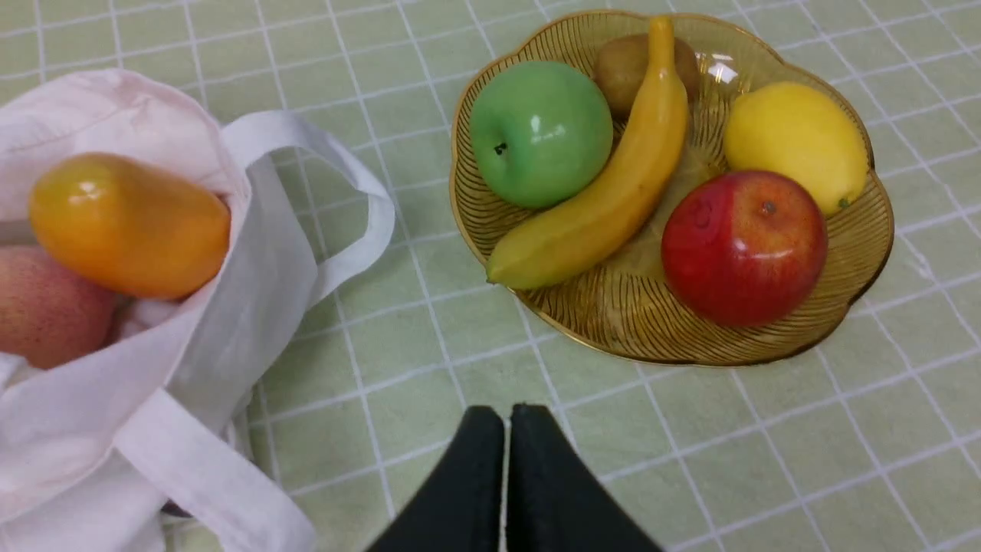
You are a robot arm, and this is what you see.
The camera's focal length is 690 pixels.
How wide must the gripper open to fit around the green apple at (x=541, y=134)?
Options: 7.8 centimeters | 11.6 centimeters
7.8 centimeters
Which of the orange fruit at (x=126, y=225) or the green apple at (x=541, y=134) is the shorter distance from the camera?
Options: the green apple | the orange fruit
the orange fruit
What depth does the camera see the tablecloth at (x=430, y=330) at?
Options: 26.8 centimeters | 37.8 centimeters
37.8 centimeters
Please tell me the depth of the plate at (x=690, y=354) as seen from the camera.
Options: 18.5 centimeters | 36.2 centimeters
36.2 centimeters
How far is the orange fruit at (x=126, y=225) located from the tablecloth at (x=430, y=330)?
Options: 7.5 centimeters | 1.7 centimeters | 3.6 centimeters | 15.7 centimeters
15.7 centimeters
